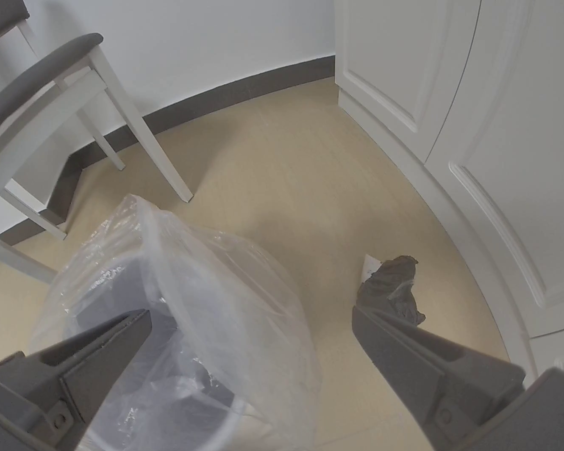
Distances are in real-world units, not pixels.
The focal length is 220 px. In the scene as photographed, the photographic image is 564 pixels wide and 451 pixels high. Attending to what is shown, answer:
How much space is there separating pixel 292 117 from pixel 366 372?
710mm

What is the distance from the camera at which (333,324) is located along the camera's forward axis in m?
0.39

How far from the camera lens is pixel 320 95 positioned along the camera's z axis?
73.4cm

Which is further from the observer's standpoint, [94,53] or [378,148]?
[378,148]

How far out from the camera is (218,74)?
2.104ft

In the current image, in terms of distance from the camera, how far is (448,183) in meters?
0.38

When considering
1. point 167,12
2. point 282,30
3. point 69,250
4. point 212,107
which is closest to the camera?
point 167,12

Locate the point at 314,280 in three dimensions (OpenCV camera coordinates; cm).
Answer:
(6.4, 10.6, 42.8)

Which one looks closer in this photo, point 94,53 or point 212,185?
point 94,53

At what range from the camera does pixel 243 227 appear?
1.631 feet

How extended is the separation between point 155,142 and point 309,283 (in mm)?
423

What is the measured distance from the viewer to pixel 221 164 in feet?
1.99

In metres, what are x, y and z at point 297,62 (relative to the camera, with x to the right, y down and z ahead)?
(0.078, -0.606, 0.695)

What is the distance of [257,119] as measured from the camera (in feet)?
2.27

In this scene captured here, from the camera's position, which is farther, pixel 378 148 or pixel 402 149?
pixel 378 148

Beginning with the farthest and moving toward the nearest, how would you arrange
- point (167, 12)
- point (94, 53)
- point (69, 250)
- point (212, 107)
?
point (212, 107), point (69, 250), point (167, 12), point (94, 53)

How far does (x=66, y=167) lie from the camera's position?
594mm

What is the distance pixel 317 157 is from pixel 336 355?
46.7 centimetres

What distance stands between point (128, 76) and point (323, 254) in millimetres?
803

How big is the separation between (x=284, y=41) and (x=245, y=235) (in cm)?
68.3

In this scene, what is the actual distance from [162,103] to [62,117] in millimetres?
535

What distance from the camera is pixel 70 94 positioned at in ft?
0.65

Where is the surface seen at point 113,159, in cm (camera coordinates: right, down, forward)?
(-58.6, -22.5, 60.4)
